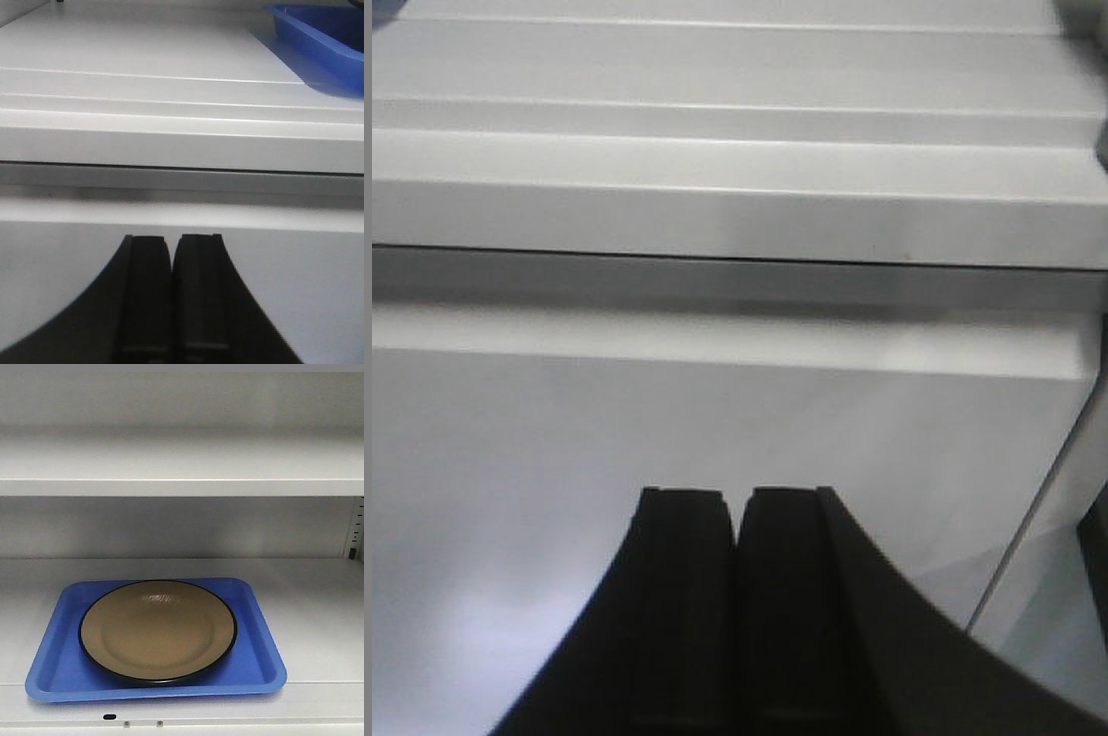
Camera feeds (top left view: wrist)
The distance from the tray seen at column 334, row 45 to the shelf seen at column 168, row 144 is 6.1 inches.
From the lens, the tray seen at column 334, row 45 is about 10.7 inches away.
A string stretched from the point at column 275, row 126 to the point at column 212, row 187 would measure 2.0 inches.
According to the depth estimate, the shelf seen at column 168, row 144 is 8.1 inches from the camera.
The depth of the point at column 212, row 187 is 8.9 inches.
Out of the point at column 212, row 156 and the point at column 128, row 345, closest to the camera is the point at column 128, row 345.
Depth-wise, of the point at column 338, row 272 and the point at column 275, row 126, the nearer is the point at column 275, row 126.
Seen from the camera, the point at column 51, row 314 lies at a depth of 11.3 inches.
